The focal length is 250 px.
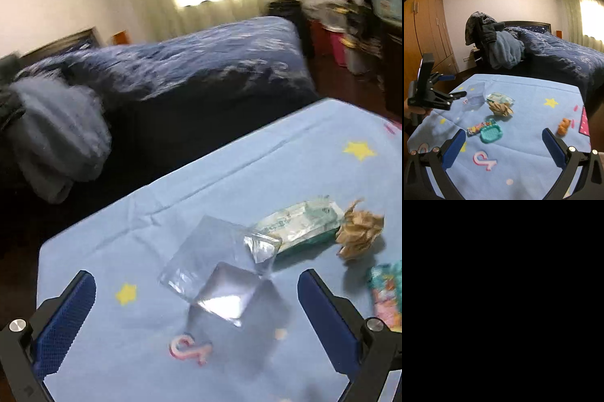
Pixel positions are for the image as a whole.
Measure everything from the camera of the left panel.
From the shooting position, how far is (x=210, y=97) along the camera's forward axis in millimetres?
635

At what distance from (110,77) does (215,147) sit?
0.406 meters

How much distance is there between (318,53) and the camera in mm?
2256

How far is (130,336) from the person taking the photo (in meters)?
0.183

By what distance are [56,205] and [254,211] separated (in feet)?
1.892

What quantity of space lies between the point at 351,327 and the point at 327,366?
99mm

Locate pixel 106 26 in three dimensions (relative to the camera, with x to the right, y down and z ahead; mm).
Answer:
(-1213, -2261, 2459)

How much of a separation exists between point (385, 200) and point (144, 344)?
0.268 meters

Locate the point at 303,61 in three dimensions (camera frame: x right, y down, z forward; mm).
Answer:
(284, -382, 565)

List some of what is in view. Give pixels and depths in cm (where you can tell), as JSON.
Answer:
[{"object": "blue tablecloth", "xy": [239, 401], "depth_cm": 12.5}, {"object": "clear plastic box", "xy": [219, 273]}]

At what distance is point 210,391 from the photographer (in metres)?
0.136

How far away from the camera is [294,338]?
15.0 cm

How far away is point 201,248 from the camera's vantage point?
0.237 m

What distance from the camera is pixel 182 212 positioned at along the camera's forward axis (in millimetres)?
284

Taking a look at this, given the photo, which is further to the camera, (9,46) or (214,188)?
(9,46)

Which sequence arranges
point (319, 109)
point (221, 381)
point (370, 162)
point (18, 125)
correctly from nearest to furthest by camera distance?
1. point (221, 381)
2. point (370, 162)
3. point (319, 109)
4. point (18, 125)

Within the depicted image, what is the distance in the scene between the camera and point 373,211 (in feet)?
0.670

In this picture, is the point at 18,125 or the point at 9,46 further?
the point at 9,46
